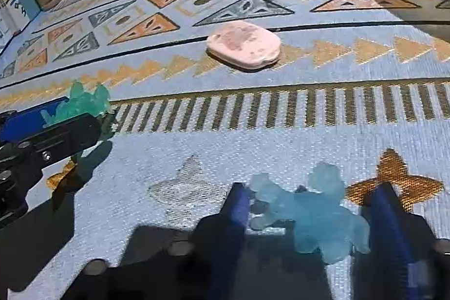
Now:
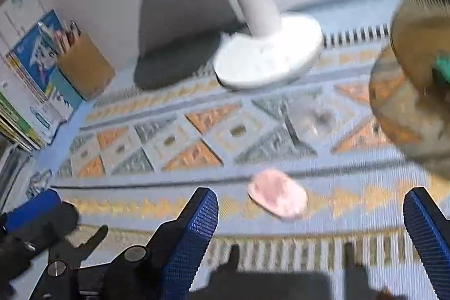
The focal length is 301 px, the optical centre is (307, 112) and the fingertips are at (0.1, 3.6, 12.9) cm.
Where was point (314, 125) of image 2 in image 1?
out of view
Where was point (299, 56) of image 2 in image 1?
out of view
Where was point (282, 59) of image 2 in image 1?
out of view
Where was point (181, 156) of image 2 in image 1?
[133, 29]
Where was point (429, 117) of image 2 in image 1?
out of view
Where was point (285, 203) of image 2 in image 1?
[253, 50]
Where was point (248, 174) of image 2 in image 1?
[208, 32]
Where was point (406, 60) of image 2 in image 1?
out of view
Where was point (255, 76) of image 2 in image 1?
out of view
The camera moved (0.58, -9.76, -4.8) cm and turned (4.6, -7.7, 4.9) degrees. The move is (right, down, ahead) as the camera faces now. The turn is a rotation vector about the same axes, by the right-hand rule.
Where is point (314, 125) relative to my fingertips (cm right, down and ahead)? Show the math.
In image 1: out of view, so can't triangulate
Estimated depth: about 30.1 cm
Right of the camera = (x - centre x) * depth / focal length = (314 - 307) * 30.1 / 301 = 0.7 cm
Down from the camera = (y - centre y) * depth / focal length = (125 - 112) * 30.1 / 301 = 1.3 cm
From the fingertips = (right, down, depth) - fingertips = (0.7, 1.3, 30.1) - (0.1, 3.6, 12.9) = (0.6, -2.3, 17.2) cm
Between the fingers? no
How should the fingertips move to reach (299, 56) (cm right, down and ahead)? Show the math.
In image 1: out of view, so can't triangulate
Estimated depth: about 36.3 cm
Right of the camera: about -1.0 cm
Down from the camera: about -6.9 cm
From the fingertips = (right, down, depth) - fingertips = (-1.0, -6.9, 36.3) - (0.1, 3.6, 12.9) = (-1.1, -10.5, 23.4) cm
Between the fingers? no
